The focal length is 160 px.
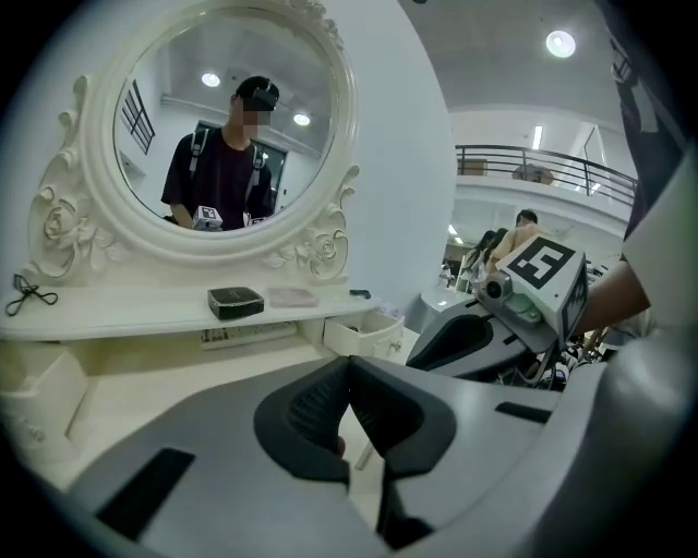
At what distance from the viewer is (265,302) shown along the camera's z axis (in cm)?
23.9

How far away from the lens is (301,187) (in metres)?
0.339

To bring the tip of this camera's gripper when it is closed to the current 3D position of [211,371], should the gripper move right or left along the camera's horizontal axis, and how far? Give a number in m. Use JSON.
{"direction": "left", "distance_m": 0.209}

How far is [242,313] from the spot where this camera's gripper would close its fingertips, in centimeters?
16.5

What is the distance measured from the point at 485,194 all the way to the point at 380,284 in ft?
12.056

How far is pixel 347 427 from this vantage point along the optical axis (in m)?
0.160

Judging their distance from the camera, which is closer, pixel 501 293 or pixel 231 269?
pixel 501 293

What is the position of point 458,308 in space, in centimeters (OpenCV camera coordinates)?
(12.9, 3.7, 17.1)

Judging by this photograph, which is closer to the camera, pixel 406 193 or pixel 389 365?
pixel 389 365

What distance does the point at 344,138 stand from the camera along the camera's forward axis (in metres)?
0.335

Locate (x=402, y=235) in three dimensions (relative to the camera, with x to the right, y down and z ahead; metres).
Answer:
(0.256, -0.195, 0.747)

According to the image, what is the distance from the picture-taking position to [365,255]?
1.899 feet

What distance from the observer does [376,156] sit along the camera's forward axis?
1.539ft

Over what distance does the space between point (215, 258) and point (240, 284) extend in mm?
67

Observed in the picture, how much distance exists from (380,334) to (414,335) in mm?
242

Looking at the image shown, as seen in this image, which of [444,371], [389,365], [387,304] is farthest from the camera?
[387,304]

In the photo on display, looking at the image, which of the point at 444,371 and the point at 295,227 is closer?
the point at 444,371

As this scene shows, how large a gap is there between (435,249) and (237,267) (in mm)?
1323

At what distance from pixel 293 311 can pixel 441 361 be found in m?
0.210

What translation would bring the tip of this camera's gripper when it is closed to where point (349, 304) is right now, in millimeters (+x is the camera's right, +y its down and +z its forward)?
(-6, 3, 225)

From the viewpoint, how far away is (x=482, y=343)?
0.120 metres

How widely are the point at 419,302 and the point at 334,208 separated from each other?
106.3 centimetres

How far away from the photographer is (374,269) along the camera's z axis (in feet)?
2.112

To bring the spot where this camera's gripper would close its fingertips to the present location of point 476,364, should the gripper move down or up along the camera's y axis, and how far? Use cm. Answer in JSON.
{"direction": "down", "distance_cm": 2.0}

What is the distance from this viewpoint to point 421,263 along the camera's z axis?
3.374 feet

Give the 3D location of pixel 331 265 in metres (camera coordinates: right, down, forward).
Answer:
(-0.046, -0.031, 0.424)

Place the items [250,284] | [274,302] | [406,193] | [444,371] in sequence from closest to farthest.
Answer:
1. [444,371]
2. [274,302]
3. [250,284]
4. [406,193]
